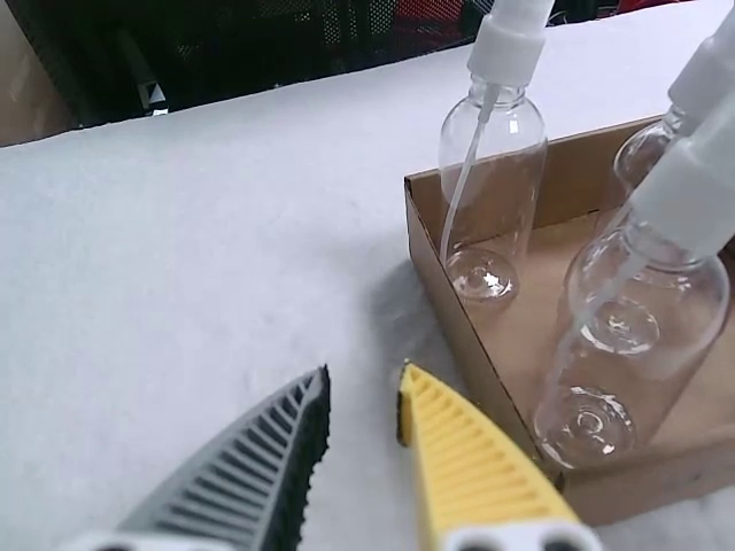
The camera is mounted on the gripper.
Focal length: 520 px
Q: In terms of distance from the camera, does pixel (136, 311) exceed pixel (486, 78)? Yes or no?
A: yes
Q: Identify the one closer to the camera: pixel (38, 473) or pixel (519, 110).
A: pixel (519, 110)
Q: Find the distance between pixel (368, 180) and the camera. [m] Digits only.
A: 0.337
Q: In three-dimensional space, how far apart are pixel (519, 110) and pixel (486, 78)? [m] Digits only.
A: 0.020
